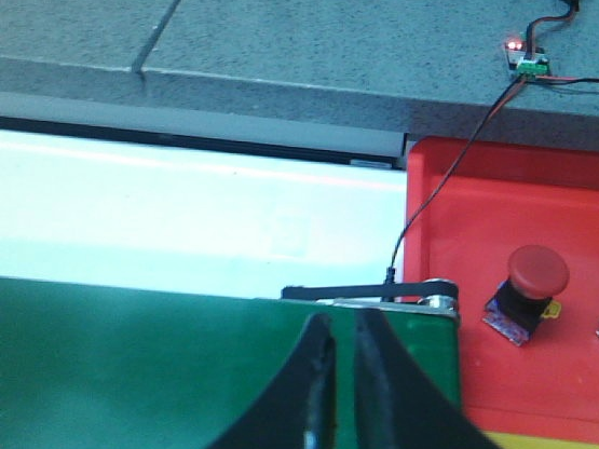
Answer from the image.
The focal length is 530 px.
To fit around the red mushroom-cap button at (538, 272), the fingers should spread 3.7 cm.
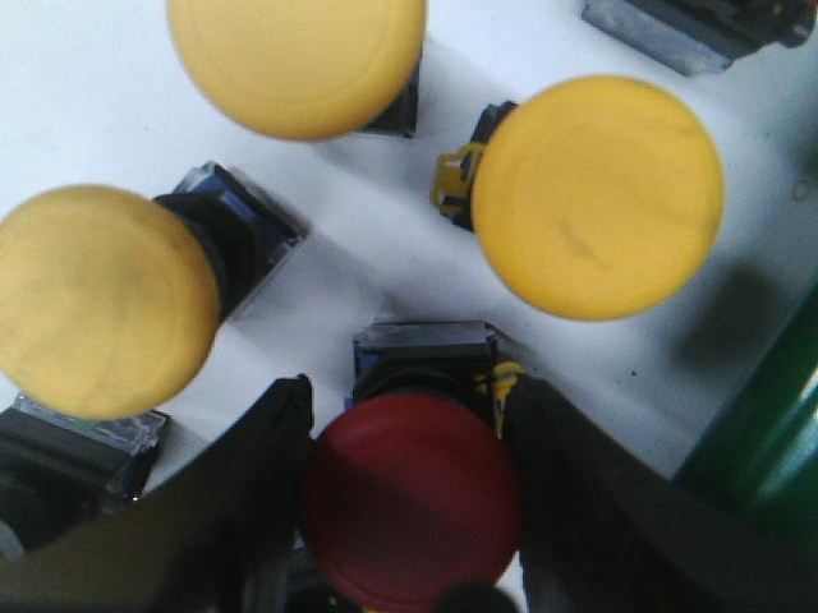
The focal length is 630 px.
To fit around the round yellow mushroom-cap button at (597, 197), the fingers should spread 3.7 cm.
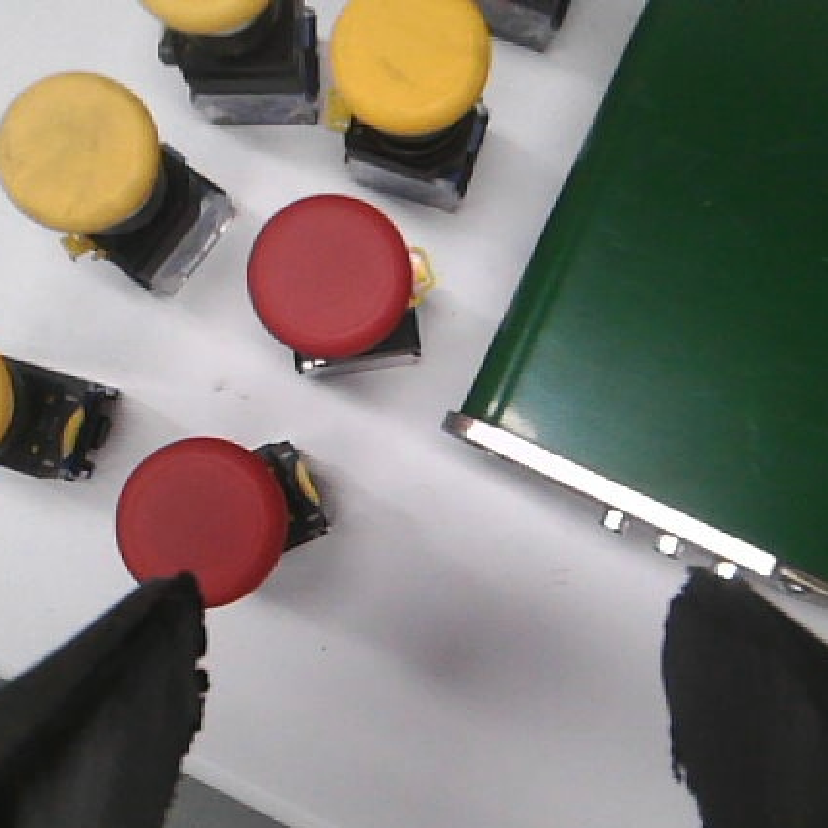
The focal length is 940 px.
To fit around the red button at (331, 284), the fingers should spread 3.8 cm.
